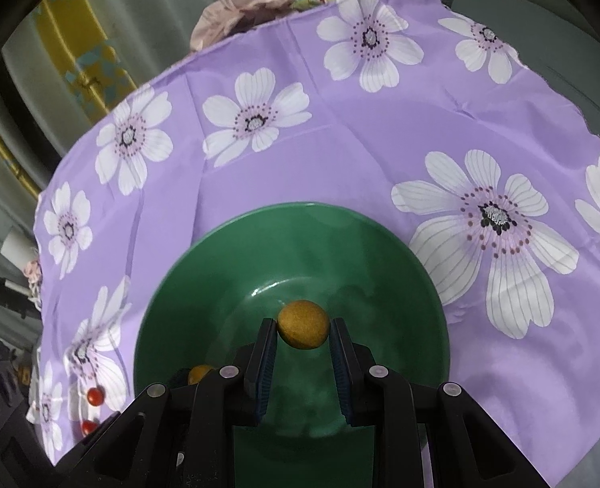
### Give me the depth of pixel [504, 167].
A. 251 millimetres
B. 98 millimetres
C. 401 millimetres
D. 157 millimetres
A

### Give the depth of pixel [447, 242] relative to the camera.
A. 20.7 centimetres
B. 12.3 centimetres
A

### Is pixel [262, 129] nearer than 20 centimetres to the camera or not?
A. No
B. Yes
A

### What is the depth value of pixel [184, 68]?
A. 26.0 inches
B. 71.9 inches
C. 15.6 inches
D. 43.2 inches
C

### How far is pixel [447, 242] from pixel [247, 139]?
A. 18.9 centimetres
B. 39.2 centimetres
B

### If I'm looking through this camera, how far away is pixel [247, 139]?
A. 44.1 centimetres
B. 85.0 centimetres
A

